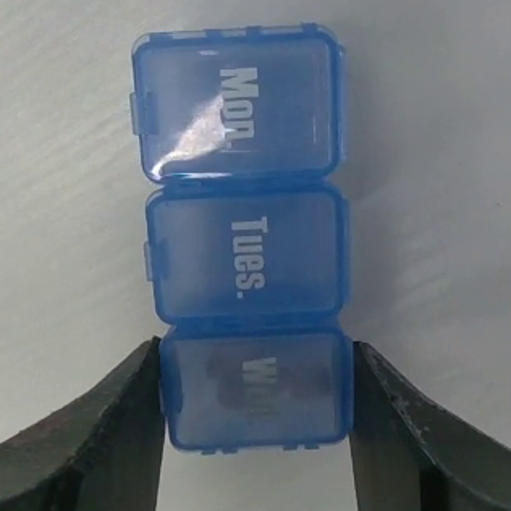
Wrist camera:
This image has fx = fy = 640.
[request] Would the blue pill box at x=232, y=102 go between two walls 10 mm apart?
a. Yes
b. No
[reply] b.
[request] The blue pill box at x=232, y=102 — how long is it?
a. 25 mm
b. 40 mm
[reply] b.
